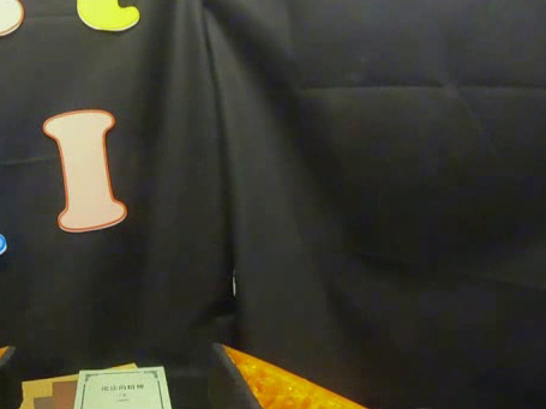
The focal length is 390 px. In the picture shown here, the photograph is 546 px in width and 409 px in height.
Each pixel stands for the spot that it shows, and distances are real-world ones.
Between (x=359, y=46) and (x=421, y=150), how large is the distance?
10.05 inches

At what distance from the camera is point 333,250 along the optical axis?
2.670 ft

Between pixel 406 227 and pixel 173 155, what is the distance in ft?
1.81

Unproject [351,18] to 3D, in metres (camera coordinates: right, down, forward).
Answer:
(0.200, -0.415, 0.707)

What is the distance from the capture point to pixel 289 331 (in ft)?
2.85

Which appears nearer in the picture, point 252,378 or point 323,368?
point 252,378

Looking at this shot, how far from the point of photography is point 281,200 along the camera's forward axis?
0.85 metres

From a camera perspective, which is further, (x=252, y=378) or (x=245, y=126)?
(x=245, y=126)

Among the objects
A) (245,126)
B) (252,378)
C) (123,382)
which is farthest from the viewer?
(245,126)

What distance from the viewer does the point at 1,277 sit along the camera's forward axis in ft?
2.15

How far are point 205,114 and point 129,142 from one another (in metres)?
0.20

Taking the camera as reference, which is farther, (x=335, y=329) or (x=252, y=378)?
(x=335, y=329)

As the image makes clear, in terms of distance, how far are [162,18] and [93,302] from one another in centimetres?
83.7

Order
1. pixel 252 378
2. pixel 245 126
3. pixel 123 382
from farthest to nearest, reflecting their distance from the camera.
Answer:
1. pixel 245 126
2. pixel 123 382
3. pixel 252 378

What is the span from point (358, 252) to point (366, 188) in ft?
0.47

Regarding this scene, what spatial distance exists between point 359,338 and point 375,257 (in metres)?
0.20

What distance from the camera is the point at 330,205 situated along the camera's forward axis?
804 millimetres

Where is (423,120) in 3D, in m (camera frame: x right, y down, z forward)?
(0.299, -0.167, 0.679)

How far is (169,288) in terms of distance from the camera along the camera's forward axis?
0.91 meters

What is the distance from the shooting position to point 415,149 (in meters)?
0.69

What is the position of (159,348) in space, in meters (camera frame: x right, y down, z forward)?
(-0.276, 0.443, 0.936)

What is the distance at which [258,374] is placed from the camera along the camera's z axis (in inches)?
5.00

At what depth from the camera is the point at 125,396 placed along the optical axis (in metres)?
0.56
